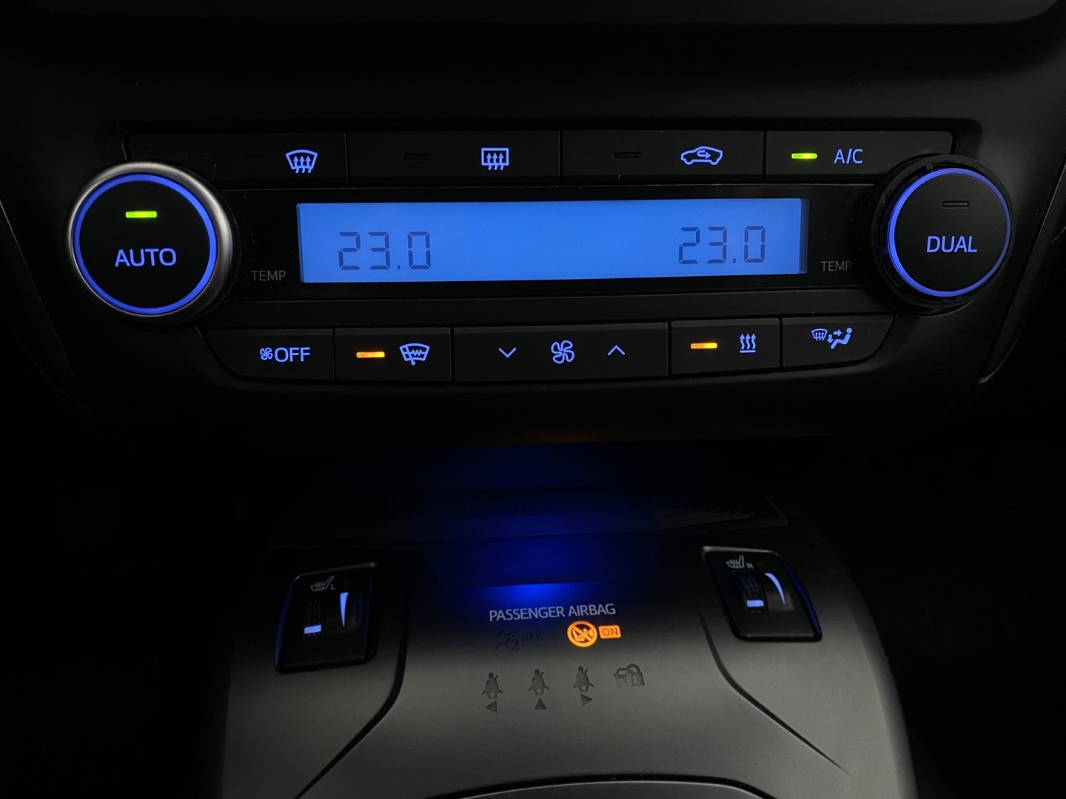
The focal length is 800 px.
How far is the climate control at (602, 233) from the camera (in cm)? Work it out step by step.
Edges: (209, 280), (1012, 233)
Physical span ≈ 20.3 cm
Apparent span = √((1012 - 209)² + (280 - 233)²) = 804 px
Depth = focal length · physical span / apparent span = 800 · 20.3 / 804 = 20.2 cm
